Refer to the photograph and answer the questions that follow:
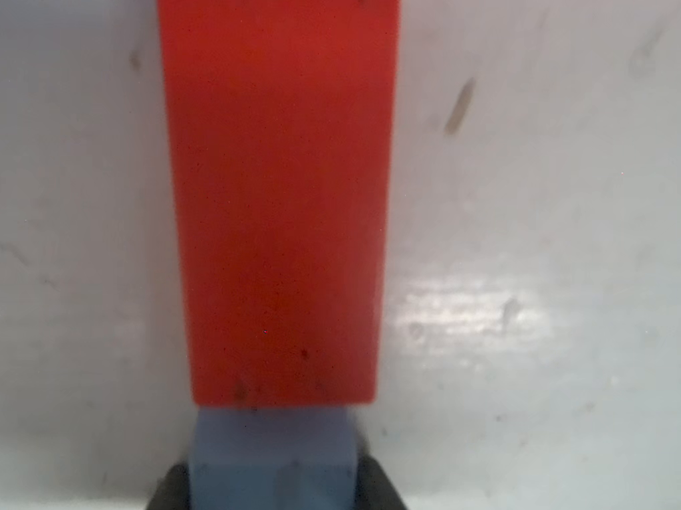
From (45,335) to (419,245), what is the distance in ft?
0.218

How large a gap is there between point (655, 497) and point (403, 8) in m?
0.105

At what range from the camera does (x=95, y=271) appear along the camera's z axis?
0.070 metres

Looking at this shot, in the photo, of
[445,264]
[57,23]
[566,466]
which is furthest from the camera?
[566,466]

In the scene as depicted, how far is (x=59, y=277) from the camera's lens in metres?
0.069

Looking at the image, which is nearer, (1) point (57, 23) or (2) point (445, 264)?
(1) point (57, 23)

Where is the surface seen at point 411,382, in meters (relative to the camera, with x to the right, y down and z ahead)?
(0.012, 0.022, 0.088)

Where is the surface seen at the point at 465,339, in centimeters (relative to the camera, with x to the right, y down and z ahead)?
(2.1, 1.4, 8.6)

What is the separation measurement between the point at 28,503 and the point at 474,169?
10.5 centimetres

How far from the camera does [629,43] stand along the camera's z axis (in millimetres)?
68

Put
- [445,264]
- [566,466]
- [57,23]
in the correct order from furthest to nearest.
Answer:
[566,466]
[445,264]
[57,23]

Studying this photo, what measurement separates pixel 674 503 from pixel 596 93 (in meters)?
0.085

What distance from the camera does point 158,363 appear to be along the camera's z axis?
7.9cm

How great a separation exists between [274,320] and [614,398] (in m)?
0.069

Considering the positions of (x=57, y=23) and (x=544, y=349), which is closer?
(x=57, y=23)

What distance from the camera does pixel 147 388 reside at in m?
0.080

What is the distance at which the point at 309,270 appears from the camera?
6.1 cm

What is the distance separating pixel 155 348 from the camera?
0.254 ft

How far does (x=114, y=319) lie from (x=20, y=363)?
0.066 feet

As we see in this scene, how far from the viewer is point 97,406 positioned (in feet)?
0.263

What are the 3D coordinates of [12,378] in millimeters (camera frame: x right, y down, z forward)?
(-60, 22, 75)

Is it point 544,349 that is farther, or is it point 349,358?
point 544,349

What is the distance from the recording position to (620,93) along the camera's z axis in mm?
71
